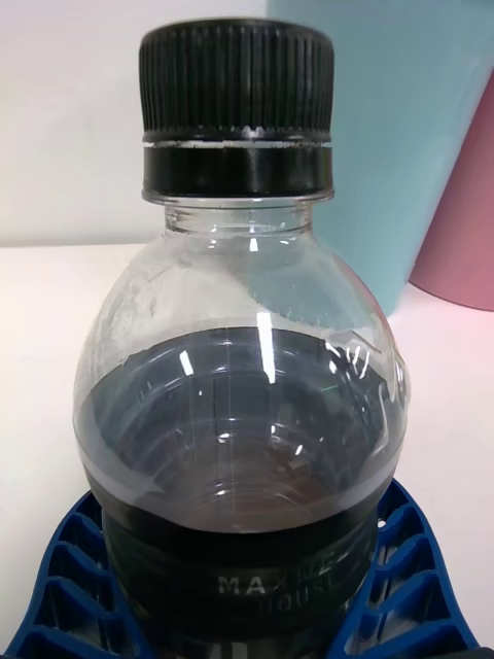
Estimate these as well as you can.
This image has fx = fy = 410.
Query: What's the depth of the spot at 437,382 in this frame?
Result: 28.6 cm.
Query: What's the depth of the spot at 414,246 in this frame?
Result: 31.0 cm.
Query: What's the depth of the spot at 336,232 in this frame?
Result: 28.3 cm.
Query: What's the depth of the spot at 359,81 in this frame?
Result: 22.8 cm.
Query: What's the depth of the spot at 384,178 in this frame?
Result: 25.9 cm.
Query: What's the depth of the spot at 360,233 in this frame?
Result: 28.2 cm.
